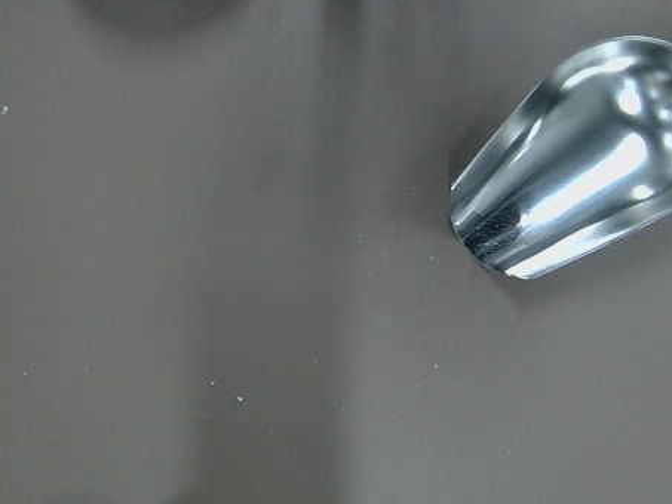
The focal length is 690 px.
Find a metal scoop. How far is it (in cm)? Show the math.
Position in the image: (617, 140)
Opposite edges: (570, 60), (651, 222)
Size in pixels = sqrt((651 - 570)^2 + (222 - 60)^2) = 181 px
Actual size: about 9.6 cm
Depth = focal length * actual size / size in pixels = 690 * 9.6 / 181 = 36.6 cm
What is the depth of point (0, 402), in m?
0.439
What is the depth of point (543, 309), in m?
0.392
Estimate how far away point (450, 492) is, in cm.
39.1
